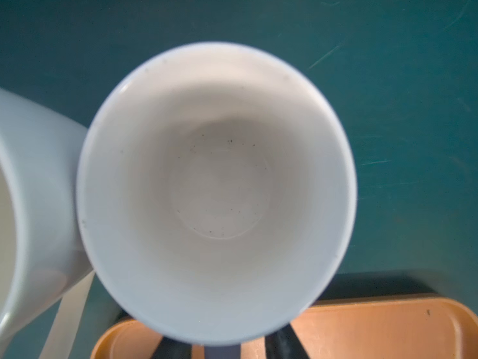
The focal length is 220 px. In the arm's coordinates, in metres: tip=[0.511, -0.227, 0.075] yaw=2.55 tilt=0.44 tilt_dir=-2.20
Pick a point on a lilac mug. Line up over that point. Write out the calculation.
Lilac mug: pixel (217, 188)
Spot straight below the gripper: (227, 304)
Offset right in the picture: about -0.006 m
Offset up in the picture: about 0.044 m
Picture right, in the arm's axes = (cos(yaw), sin(yaw)) = (cos(2.55), sin(2.55)) = (-0.830, 0.558)
Picture up, in the arm's axes = (-sin(yaw), cos(yaw)) = (-0.558, -0.830)
Move = offset right * picture right + offset up * picture up = -0.006 * (-0.830, 0.558) + 0.044 * (-0.558, -0.830) = (-0.020, -0.040) m
Goal = tip + move = (0.511, -0.227) + (-0.020, -0.040) = (0.491, -0.267) m
Length of the move = sqrt((-0.020)^2 + (-0.040)^2) = 0.045 m
Lined up to begin with (within 0.02 m)? 0.045 >= 0.02, so no
